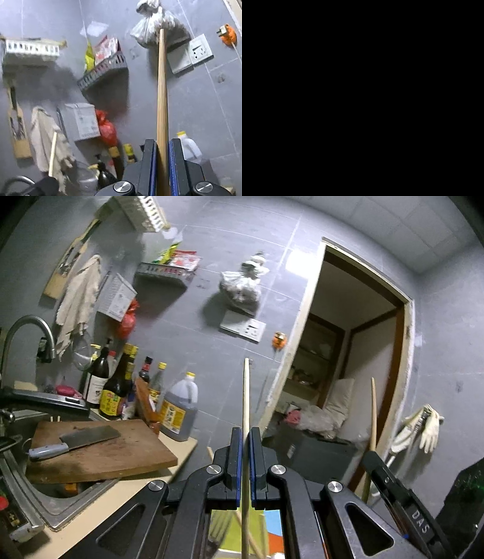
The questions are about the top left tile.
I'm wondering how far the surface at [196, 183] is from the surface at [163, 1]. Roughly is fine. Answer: 33 inches
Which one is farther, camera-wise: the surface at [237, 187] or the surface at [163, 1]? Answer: The surface at [163, 1]
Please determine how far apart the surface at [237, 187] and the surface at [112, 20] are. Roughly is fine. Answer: 37 inches
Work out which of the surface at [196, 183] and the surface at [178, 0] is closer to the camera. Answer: The surface at [196, 183]
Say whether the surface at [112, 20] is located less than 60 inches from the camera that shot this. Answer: Yes
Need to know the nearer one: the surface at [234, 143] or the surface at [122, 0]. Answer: The surface at [234, 143]
